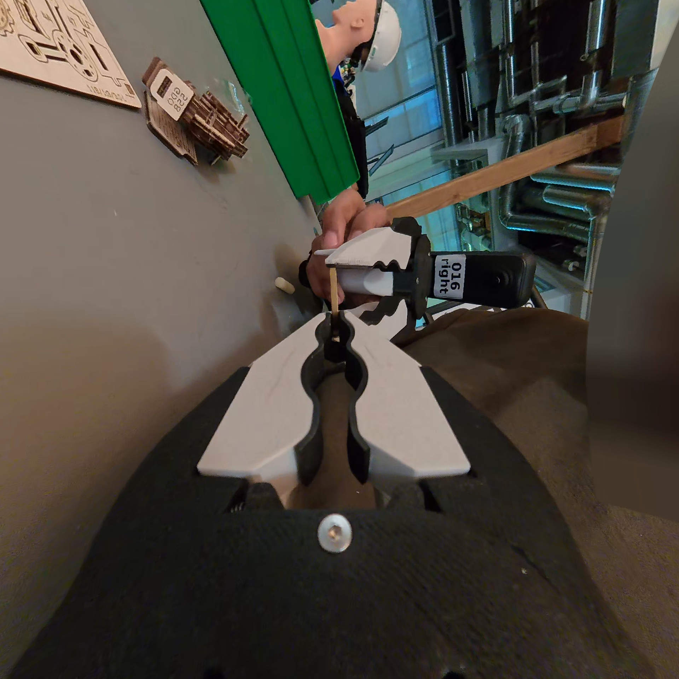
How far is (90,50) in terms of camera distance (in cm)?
12.7

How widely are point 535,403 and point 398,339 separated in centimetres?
14.5

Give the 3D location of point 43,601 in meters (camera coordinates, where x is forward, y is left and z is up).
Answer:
(0.068, 0.071, -0.063)

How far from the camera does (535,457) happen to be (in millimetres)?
220

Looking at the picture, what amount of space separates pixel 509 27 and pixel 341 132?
4.584m

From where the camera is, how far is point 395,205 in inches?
102.66

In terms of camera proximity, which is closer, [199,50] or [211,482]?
[211,482]

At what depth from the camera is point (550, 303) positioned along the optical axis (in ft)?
9.267

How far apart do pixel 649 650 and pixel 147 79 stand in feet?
1.257

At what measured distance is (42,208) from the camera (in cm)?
9.3

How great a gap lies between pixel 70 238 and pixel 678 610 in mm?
322

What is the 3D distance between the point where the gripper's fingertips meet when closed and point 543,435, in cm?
20.5

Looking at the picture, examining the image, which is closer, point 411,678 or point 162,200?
point 411,678

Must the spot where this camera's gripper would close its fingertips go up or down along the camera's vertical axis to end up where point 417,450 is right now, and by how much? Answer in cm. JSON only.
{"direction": "down", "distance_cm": 4.1}

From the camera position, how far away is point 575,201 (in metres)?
2.367

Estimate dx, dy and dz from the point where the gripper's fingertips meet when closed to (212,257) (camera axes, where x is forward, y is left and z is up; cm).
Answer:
(2.4, 7.9, 3.7)

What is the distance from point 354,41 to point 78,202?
173.0 cm

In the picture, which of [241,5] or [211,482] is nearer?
[211,482]

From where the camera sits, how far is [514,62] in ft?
10.804

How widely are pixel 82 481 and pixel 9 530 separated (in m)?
0.016

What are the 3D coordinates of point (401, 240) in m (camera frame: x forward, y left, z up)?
(0.199, -0.043, 0.069)

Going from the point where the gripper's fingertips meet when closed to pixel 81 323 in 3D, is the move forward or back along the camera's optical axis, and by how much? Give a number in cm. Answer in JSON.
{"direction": "back", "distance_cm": 5.9}

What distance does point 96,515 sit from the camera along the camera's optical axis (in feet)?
0.272

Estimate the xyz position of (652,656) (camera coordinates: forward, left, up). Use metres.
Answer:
(0.135, -0.148, -0.150)

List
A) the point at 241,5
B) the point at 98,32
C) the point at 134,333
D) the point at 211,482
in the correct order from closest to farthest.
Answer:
the point at 211,482 → the point at 134,333 → the point at 98,32 → the point at 241,5

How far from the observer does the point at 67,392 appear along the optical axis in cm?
8.5

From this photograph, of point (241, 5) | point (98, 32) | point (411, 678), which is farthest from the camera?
point (241, 5)
